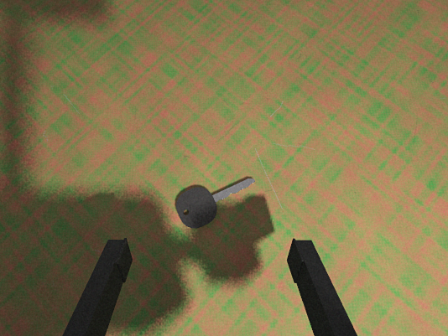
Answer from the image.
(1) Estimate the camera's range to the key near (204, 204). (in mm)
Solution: around 161 millimeters
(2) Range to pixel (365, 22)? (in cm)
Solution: around 20.7 centimeters
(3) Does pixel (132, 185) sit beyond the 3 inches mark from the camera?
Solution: yes
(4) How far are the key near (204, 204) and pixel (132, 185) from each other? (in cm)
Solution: around 5.6 centimeters
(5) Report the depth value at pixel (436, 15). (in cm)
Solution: around 21.1 centimeters
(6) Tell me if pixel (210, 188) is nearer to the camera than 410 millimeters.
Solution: yes
